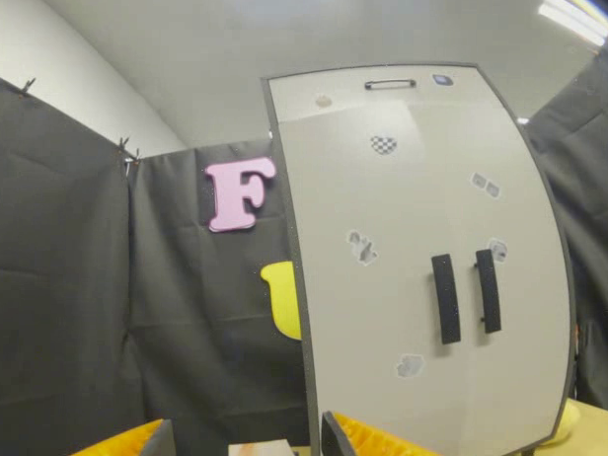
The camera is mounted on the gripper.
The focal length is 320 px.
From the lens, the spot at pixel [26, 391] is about 19 inches away.
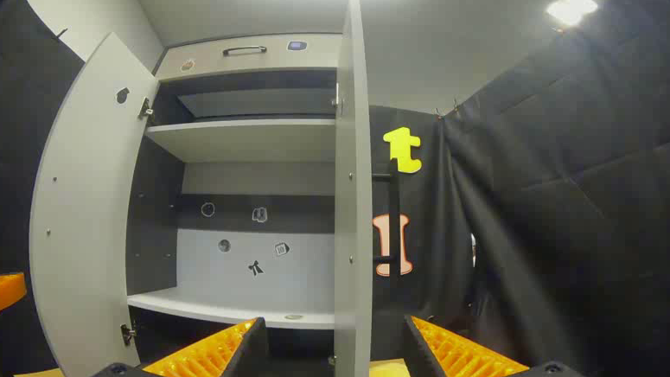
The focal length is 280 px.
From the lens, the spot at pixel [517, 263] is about 33 inches away.
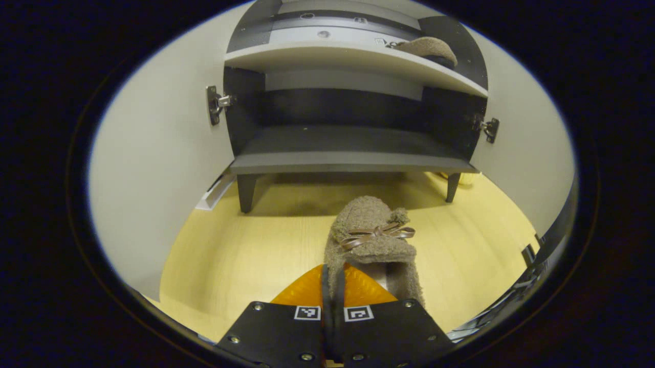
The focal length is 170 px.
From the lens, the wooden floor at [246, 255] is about 9 inches away.
